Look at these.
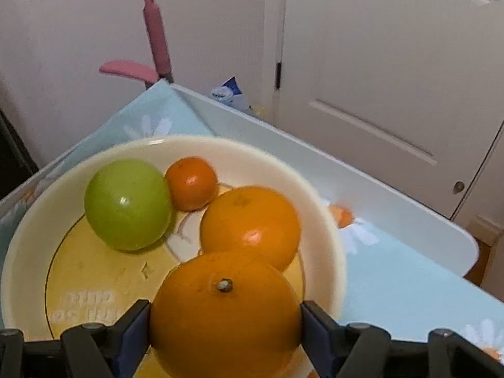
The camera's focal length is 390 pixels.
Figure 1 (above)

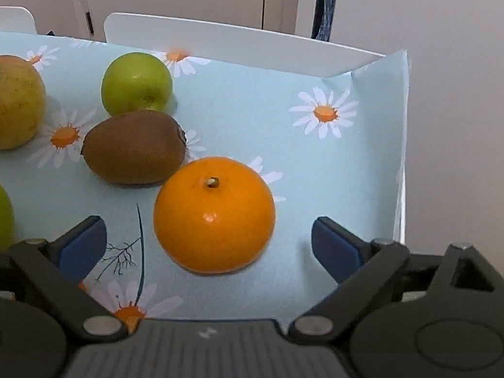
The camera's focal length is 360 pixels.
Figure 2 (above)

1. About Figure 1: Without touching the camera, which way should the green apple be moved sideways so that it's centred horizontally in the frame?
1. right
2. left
1
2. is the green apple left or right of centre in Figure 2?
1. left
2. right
1
